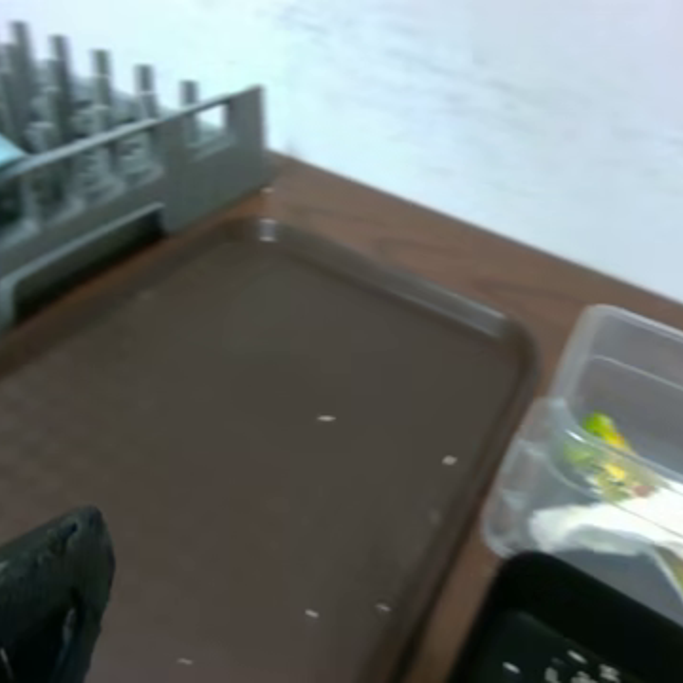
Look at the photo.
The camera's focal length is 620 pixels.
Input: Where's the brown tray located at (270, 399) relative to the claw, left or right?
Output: The answer is left.
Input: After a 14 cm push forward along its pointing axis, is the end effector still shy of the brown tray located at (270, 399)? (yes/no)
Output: Yes
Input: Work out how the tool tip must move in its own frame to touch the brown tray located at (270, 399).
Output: Shift 8.9 cm to the left, 12.9 cm down and 27.3 cm forward.
